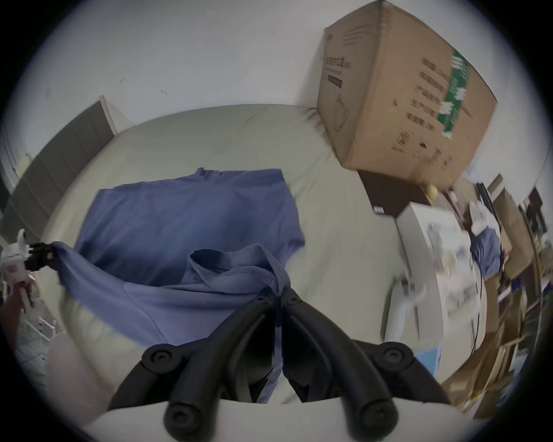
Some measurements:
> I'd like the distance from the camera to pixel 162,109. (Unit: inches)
It's about 28.9 inches away.
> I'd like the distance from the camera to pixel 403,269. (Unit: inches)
It's about 10.3 inches away.
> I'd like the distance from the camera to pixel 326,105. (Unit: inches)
It's about 22.8 inches away.
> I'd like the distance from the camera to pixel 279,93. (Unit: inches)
It's about 28.9 inches away.
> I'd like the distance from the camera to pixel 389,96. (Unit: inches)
It's about 9.7 inches away.
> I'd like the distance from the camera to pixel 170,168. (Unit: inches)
It's about 15.9 inches away.
